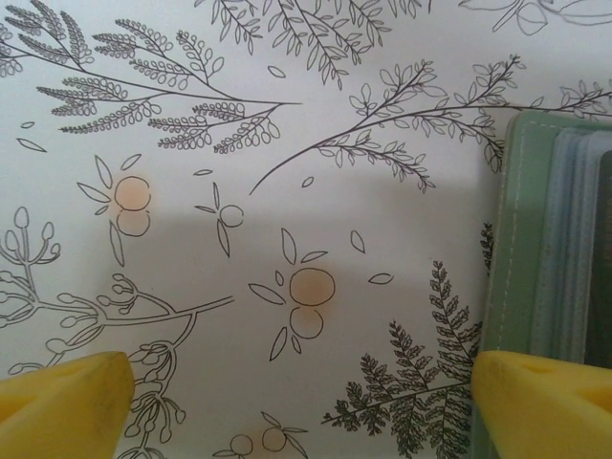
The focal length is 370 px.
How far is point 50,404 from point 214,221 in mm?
58

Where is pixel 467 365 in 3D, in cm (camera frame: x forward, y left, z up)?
(10.4, -4.4, -3.8)

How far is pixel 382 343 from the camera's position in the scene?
10.4 centimetres

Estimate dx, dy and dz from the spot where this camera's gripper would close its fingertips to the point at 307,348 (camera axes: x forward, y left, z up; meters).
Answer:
(0.011, 0.002, 0.001)

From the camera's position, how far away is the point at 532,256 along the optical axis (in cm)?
9.9

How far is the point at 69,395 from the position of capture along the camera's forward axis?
0.217ft

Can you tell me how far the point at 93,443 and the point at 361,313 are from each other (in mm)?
69

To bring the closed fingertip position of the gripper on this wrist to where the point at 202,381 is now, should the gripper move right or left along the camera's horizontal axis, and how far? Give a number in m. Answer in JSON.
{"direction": "left", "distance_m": 0.032}

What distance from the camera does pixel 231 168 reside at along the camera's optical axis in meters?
0.11

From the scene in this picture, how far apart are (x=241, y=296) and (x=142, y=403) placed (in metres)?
0.04

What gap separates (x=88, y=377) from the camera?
0.238ft

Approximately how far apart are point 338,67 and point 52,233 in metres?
0.10

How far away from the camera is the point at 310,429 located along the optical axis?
4.05 inches

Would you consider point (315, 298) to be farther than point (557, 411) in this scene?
Yes

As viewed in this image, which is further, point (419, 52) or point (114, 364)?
point (419, 52)

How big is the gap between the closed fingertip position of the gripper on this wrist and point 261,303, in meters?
0.02

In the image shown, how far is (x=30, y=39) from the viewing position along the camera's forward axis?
0.11m

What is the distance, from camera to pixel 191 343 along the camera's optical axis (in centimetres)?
10.4

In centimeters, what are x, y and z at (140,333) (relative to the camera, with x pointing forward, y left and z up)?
(10.5, 4.8, -2.9)

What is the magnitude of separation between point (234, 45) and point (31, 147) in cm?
6.7

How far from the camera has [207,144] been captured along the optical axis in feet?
0.35

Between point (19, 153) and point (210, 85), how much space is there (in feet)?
0.20

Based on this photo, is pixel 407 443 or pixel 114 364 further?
pixel 407 443

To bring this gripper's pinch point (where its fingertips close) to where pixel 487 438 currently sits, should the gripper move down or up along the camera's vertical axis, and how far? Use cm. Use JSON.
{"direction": "down", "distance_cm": 2.3}

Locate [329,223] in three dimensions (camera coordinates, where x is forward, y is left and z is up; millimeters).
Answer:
(106, -6, 2)
